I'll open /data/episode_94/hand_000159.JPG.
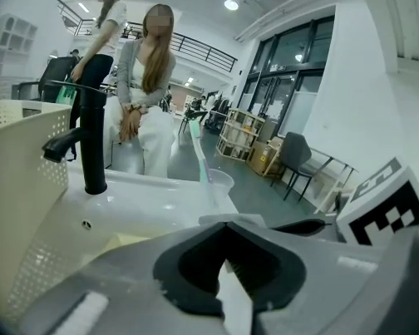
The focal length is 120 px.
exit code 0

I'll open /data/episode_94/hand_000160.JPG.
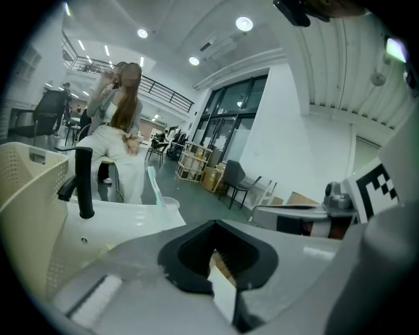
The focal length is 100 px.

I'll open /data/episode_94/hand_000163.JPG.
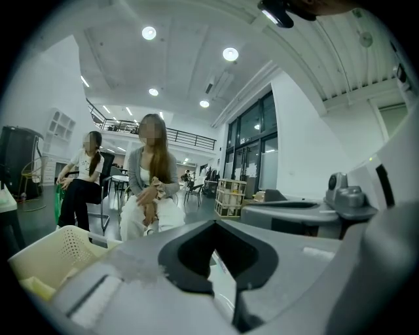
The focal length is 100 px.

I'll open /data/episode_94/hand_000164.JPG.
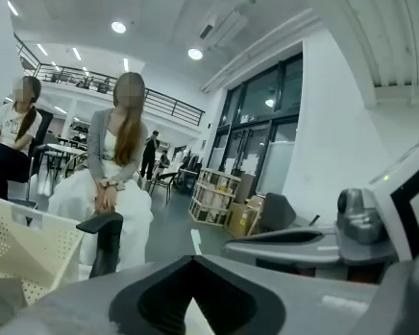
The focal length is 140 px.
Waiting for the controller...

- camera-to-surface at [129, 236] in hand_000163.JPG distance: 0.44 m.
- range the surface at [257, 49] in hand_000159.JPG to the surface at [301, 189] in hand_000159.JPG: 5.16 m.
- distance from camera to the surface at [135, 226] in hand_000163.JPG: 0.48 m.
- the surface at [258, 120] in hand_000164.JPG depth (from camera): 3.56 m.
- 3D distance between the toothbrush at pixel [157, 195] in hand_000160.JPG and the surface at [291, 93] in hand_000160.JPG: 3.17 m.
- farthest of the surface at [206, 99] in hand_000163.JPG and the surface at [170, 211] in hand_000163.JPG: The surface at [206, 99] in hand_000163.JPG.
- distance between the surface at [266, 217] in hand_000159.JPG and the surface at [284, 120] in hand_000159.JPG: 2.55 m.
